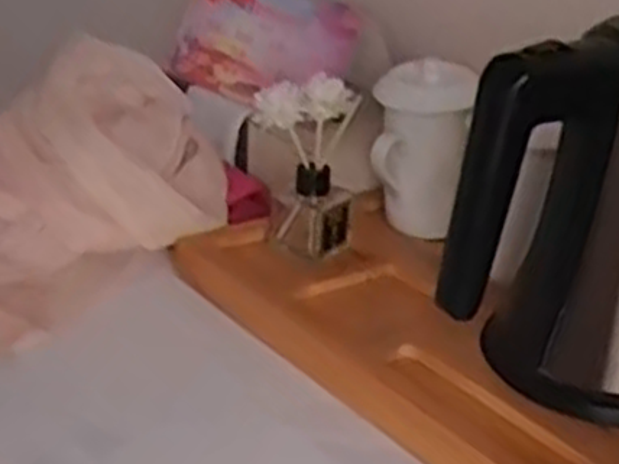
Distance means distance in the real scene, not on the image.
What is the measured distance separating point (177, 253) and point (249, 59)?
23.9cm

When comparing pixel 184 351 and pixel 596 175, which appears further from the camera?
pixel 184 351

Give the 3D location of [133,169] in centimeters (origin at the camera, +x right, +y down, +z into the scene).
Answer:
(-12.5, -4.4, 77.1)

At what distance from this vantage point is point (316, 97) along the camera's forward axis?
73.5cm

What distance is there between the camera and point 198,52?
930 millimetres

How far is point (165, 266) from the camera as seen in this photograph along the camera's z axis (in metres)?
0.74

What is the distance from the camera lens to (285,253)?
2.446ft

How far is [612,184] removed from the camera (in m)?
0.55

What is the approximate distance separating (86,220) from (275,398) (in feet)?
0.84

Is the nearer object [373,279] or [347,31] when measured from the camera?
[373,279]

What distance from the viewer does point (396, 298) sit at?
721mm

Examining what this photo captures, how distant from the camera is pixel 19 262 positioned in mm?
744

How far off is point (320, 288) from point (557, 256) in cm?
18.6

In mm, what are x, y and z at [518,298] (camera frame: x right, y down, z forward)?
(119, 38, 596)

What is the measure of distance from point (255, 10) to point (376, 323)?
0.34 metres

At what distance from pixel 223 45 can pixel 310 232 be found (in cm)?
26.3

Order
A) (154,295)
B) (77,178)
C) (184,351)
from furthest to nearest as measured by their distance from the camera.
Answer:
1. (77,178)
2. (154,295)
3. (184,351)

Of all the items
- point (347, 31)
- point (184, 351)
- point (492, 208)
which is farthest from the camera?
point (347, 31)

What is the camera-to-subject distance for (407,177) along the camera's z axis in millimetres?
775

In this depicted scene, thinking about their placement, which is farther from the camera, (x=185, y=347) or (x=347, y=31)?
(x=347, y=31)

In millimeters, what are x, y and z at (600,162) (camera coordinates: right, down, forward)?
(152, -36, 546)

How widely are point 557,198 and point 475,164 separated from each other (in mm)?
69

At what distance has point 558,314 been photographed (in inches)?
22.41
